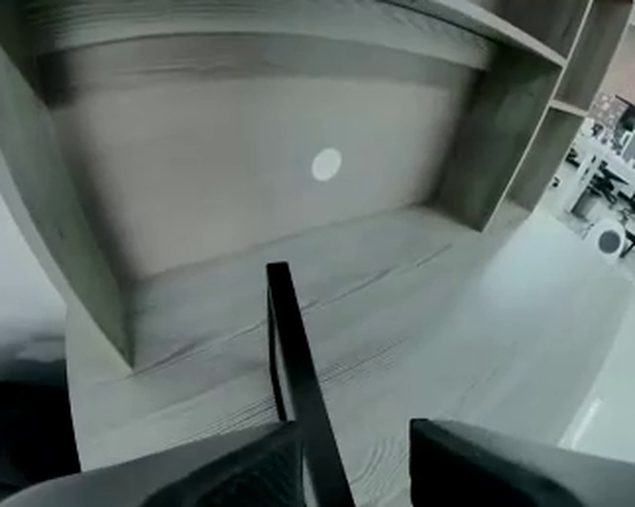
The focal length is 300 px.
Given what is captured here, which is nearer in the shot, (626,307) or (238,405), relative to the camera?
(238,405)

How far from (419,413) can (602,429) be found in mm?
267

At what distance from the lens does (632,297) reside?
1.428 feet

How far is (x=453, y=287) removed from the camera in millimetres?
415

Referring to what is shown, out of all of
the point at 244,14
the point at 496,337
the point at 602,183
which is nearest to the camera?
the point at 244,14

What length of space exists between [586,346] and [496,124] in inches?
16.02

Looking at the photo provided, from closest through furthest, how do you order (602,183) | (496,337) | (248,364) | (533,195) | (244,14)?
(244,14)
(248,364)
(496,337)
(533,195)
(602,183)

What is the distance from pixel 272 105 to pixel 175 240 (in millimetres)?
206

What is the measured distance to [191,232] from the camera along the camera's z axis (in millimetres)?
381

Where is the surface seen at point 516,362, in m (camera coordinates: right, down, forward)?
(0.259, 0.141, 0.322)

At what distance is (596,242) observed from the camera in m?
1.604

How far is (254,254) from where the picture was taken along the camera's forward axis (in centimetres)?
43.4

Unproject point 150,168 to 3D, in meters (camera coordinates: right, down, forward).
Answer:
(-0.181, -0.094, 0.303)

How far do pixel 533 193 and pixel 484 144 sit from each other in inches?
10.68

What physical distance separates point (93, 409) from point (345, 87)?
0.464 metres

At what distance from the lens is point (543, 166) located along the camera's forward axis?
1.926 feet

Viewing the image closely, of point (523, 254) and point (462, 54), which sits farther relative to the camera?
point (523, 254)

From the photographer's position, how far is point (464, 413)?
0.273m

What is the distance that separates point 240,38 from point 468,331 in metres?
0.434

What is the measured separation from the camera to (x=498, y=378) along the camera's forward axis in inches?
12.01

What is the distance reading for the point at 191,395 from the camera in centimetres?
27.6

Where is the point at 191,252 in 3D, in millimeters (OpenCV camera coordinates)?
(-173, -3, 400)

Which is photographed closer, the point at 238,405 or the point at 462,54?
the point at 238,405
